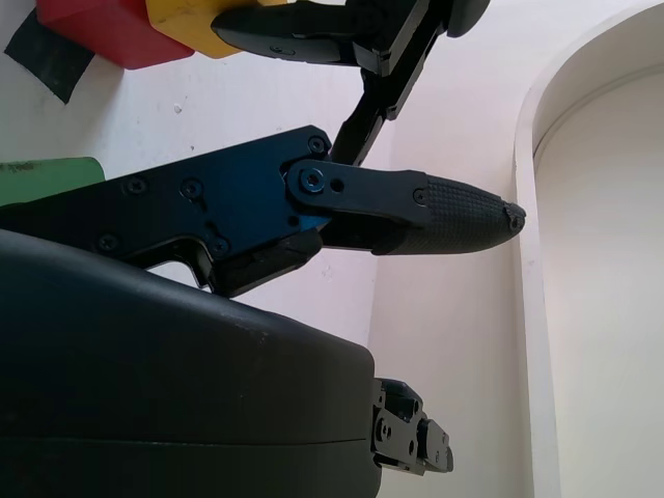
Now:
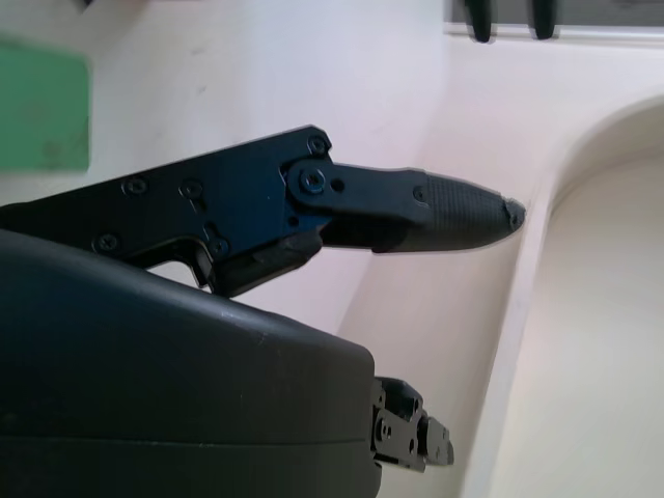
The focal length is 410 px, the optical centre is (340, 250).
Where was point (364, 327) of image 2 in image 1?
[389, 336]
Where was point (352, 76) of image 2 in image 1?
[318, 97]
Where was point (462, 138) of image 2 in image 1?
[430, 126]
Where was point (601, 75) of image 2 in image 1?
[543, 32]
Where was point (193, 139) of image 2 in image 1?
hidden
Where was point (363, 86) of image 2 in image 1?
[331, 103]
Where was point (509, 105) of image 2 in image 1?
[466, 82]
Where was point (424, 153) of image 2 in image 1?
[398, 149]
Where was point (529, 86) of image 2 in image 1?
[479, 60]
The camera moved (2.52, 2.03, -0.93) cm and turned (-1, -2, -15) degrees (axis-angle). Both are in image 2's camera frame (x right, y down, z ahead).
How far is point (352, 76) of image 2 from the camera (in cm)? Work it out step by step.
In image 1: (318, 97)
Lens distortion: small
Without the rotation = (318, 97) rotated by (1, 2, 15) degrees = (374, 90)
Parallax in x = 374 - 352 = 22 px
Pixels from centre = 374 - 340 = 34 px
Depth = (focal length * move right - pixels from centre * move ahead) / parallax = (410 * 2.52 - 34 * (-0.93)) / 22 = (1033.2 - (-31.62)) / 22 = 1064.82 / 22 = 48.4 cm
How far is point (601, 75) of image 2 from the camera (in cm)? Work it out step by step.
In image 1: (543, 32)
Lens distortion: small
Without the rotation = (543, 32) rotated by (1, 2, 15) degrees = (615, 82)
Parallax in x = 615 - 601 = 14 px
Pixels from centre = 615 - 340 = 275 px
Depth = (focal length * move right - pixels from centre * move ahead) / parallax = (410 * 2.52 - 275 * (-0.93)) / 14 = (1033.2 - (-255.75)) / 14 = 1288.95 / 14 = 92.1 cm
